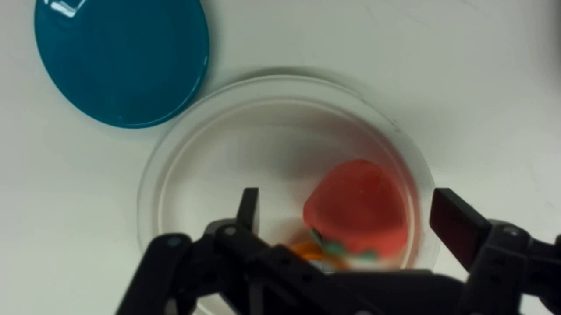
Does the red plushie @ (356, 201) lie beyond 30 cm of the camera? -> No.
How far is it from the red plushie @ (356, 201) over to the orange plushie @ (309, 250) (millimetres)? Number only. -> 51
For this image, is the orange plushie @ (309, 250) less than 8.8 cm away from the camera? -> No.
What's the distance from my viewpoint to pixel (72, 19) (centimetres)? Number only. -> 18.2
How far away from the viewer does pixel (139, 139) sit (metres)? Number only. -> 0.202
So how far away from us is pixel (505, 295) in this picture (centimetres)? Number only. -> 7.7
